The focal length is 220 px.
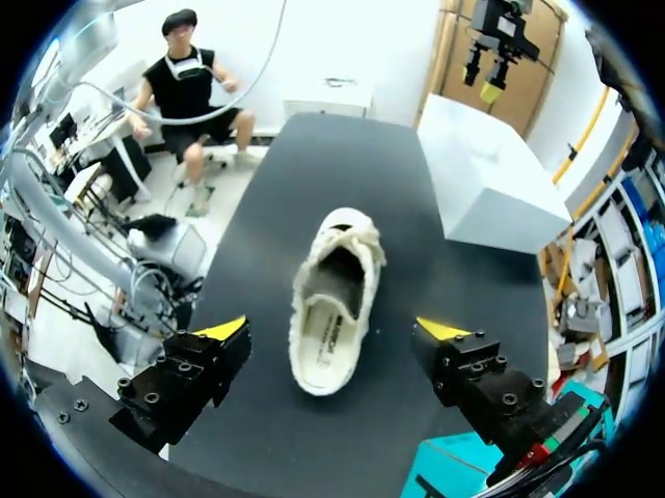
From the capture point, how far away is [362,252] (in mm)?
254

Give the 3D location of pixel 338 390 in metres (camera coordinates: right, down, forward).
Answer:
(0.008, 0.188, 0.240)

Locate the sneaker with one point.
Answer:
(334, 301)

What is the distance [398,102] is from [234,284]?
145.6cm

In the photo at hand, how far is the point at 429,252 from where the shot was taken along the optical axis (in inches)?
13.89

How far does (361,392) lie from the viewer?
0.239 meters

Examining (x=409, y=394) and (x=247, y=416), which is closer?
(x=247, y=416)

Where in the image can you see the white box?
[488,186]

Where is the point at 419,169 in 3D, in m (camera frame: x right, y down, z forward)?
(0.205, -0.177, 0.467)

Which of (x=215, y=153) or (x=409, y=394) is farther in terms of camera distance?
(x=215, y=153)

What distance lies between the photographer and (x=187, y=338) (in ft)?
0.226

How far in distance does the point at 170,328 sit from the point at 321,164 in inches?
38.87

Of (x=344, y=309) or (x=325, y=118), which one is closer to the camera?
(x=344, y=309)

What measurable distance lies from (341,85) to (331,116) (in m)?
0.776

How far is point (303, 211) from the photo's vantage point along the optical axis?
0.384m

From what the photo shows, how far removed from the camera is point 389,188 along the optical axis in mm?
425

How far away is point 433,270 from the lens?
0.336 meters

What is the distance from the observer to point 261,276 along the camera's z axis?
31.7 centimetres

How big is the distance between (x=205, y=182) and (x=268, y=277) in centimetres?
153.9
